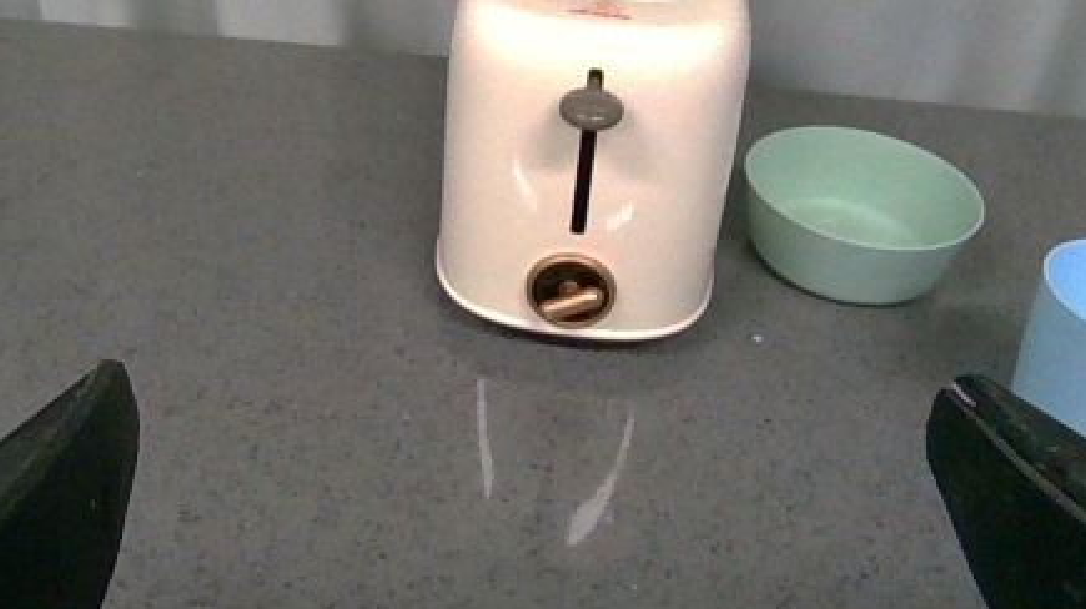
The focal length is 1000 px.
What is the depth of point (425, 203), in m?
0.576
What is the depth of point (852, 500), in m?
0.394
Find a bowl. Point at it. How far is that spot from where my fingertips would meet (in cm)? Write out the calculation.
Where the fingertips would meet: at (523, 403), depth ≈ 10.2 cm
Bowl: at (862, 218), depth ≈ 57.1 cm
Forward = object depth - fingertip depth = 57.1 - 10.2 = 46.9 cm
Right of the fingertips ≈ 23.6 cm
Down from the fingertips ≈ -0.7 cm
Total distance = √(forward² + right² + down²) = √(46.9² + 23.6² + (-0.7)²) = 52.5 cm
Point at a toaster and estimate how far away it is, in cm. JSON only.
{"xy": [595, 93], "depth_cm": 37.4}
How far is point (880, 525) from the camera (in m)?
0.384
